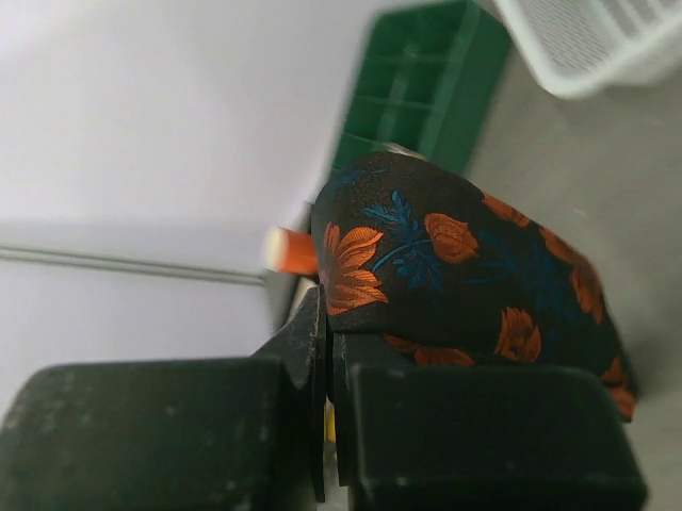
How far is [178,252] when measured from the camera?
101.6 cm

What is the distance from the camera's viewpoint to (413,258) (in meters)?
0.122

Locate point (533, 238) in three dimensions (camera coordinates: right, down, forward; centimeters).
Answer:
(7.6, -0.6, 16.6)

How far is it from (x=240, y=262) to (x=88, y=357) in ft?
1.309

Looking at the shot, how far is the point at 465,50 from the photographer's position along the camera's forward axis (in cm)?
46.2

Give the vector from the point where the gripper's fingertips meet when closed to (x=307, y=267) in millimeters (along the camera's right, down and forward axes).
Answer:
(-62, 5, 619)

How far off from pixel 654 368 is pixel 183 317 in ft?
3.059

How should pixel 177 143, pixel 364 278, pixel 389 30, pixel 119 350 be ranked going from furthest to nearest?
pixel 119 350 → pixel 177 143 → pixel 389 30 → pixel 364 278

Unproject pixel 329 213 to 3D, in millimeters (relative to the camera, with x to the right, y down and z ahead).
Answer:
(-4, -14, 138)

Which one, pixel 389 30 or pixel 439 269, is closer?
pixel 439 269

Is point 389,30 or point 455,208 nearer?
point 455,208

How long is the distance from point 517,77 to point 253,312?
2.776ft

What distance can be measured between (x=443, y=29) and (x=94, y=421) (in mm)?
623

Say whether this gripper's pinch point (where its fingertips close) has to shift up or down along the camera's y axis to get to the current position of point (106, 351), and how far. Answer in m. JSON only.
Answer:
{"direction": "down", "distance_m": 0.188}

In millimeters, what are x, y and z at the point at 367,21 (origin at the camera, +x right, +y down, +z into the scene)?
(39, -369, 654)

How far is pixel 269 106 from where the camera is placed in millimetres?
743

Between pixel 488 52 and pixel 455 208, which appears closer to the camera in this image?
pixel 455 208

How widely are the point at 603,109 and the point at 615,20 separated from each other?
0.272 feet

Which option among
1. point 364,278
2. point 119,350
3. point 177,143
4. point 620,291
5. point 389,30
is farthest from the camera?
point 119,350

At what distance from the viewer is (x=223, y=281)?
3.681 feet

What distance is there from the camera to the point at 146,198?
0.861m

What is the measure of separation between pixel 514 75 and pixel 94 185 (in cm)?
76.4

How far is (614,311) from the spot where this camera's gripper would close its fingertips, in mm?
337

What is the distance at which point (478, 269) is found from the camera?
13.3 cm

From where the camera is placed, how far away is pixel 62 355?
32.85 inches

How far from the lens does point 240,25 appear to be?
0.626 metres

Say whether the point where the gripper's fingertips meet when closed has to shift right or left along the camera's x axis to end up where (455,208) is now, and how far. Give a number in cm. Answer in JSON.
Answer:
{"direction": "right", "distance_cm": 4.2}
